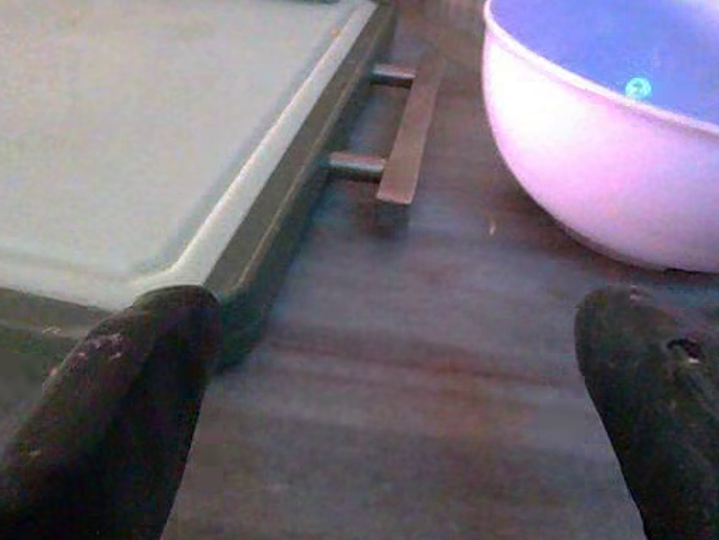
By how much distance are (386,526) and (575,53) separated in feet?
0.595

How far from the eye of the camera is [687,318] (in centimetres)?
8.0

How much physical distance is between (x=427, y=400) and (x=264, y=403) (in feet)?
0.122

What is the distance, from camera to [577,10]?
0.689 ft

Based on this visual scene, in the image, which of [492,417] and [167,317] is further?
[492,417]

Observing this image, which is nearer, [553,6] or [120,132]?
[120,132]

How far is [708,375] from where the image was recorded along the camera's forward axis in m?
0.066

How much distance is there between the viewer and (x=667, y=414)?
69 millimetres

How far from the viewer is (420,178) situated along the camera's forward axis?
20.5 cm

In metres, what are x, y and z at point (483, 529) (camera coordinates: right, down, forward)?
(0.024, 0.051, 0.108)

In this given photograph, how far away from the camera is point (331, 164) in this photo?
0.187 metres

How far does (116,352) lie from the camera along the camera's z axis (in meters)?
0.069

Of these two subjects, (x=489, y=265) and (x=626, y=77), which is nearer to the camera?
(x=489, y=265)

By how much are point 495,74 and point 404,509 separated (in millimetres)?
119

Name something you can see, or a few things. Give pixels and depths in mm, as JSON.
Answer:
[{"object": "lilac plastic bowl", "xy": [656, 132], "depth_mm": 126}]

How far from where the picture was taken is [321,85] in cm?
21.8

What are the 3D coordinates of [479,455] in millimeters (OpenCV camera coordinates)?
(26, 40, 120)
